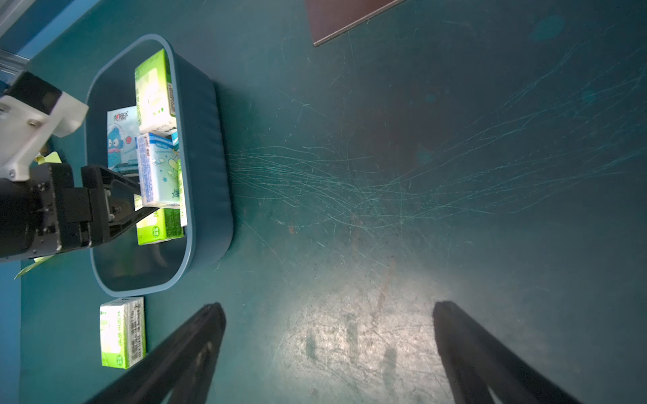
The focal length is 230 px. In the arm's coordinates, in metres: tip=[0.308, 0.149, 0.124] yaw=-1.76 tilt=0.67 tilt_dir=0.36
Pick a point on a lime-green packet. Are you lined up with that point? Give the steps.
Lime-green packet: pixel (122, 333)
Spot straight below the gripper: (374, 265)
Offset right in the picture ≈ -0.315 m
Offset up in the picture ≈ -0.102 m
Picture right, in the arm's axes = (cos(yaw), sin(yaw)) = (cos(-1.76), sin(-1.76)) = (-0.188, -0.982)
Picture up, in the arm's axes = (-sin(yaw), cos(yaw)) = (0.982, -0.188)
Move = offset right * picture right + offset up * picture up = -0.315 * (-0.188, -0.982) + (-0.102) * (0.982, -0.188) = (-0.041, 0.329) m
New position = tip + move = (0.308, 0.149) + (-0.041, 0.329) = (0.267, 0.478) m
Distance to move = sqrt((-0.041)^2 + 0.329^2) = 0.332 m
Lined up (within 0.02 m)? 0.332 >= 0.02, so no
